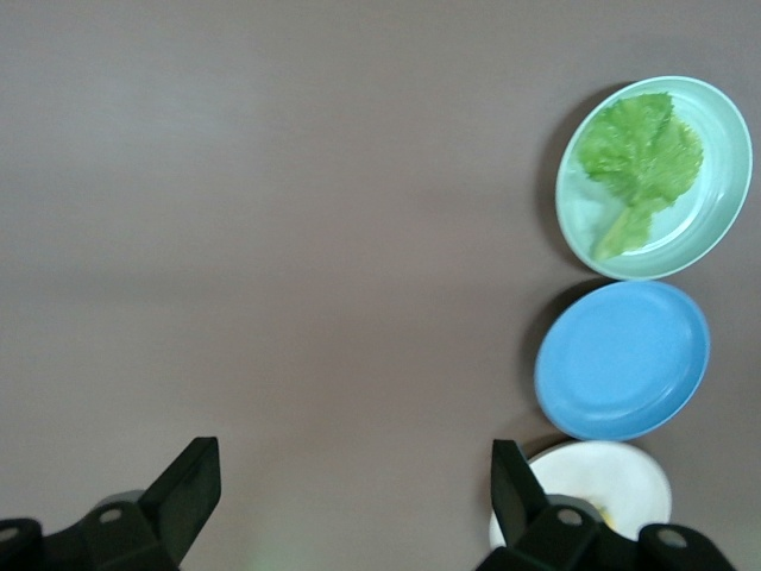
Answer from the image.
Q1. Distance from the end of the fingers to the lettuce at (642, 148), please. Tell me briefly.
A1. The lettuce at (642, 148) lies roughly 44.2 centimeters from the fingertips.

